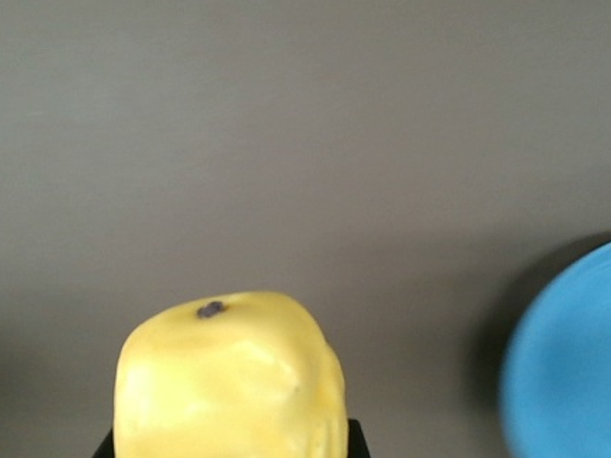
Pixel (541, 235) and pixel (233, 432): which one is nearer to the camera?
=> pixel (233, 432)
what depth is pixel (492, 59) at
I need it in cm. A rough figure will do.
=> around 33 cm
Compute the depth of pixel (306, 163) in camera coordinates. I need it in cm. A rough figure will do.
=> around 35 cm
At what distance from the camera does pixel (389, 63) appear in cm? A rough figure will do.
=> around 34 cm
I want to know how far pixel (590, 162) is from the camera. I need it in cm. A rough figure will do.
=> around 34 cm
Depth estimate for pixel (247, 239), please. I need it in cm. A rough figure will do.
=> around 36 cm
